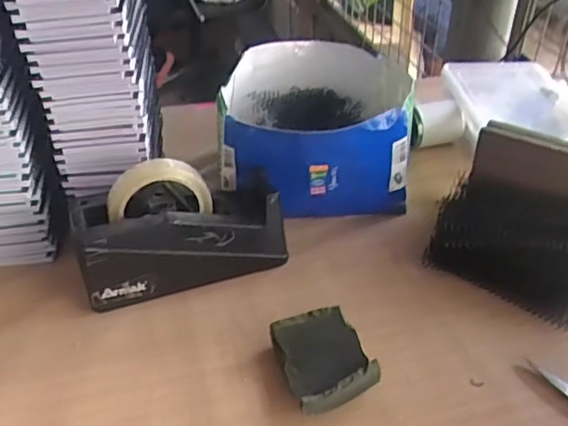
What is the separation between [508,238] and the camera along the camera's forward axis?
2.010 ft

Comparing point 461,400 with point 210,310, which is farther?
point 210,310

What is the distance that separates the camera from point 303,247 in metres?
0.655

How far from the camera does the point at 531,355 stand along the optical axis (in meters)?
0.534

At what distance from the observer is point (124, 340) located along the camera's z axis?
55.3cm

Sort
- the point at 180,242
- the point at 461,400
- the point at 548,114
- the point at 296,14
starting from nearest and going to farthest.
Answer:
the point at 461,400 → the point at 180,242 → the point at 548,114 → the point at 296,14

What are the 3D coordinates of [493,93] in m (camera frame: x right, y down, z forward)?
(0.327, -0.186, 0.904)

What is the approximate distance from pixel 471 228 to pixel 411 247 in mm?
71

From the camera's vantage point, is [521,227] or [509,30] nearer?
[521,227]

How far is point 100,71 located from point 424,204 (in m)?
0.405

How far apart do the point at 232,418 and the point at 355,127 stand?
316 millimetres

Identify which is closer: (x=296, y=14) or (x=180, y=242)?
(x=180, y=242)

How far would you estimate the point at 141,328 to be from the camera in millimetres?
566

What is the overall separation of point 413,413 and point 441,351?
0.075 meters

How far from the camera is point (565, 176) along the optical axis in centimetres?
60.7

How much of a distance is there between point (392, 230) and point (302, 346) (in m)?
0.226

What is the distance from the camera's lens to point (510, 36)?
3.430 feet

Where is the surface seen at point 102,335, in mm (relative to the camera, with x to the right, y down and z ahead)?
(-175, 118, 558)

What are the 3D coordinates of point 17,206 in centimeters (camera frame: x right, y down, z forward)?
(-27.8, -0.7, 60.4)

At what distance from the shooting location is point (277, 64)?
799 millimetres

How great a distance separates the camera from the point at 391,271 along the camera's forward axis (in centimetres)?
63.5

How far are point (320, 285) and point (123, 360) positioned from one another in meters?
0.212

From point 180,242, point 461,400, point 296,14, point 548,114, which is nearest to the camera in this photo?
point 461,400
